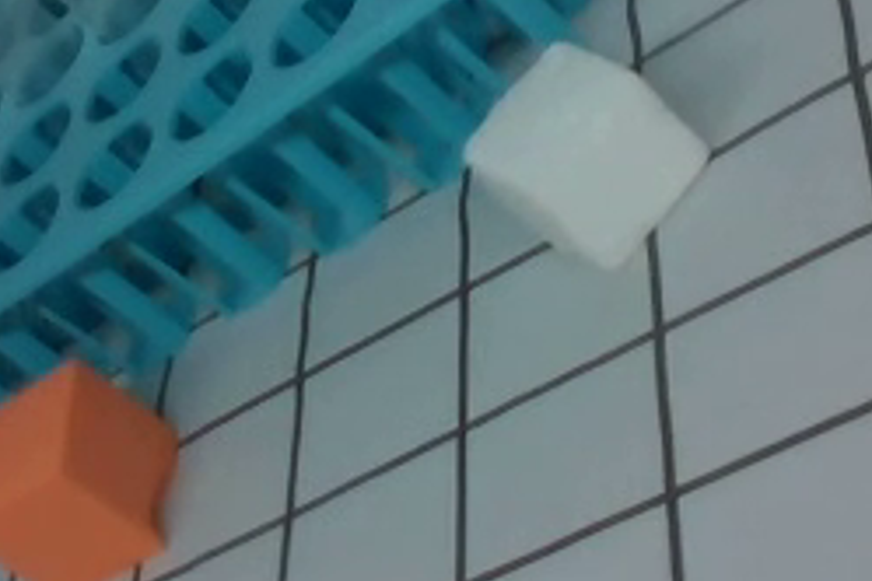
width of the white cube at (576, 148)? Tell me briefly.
Measured across, the white cube at (576, 148) comes to 3.9 cm.

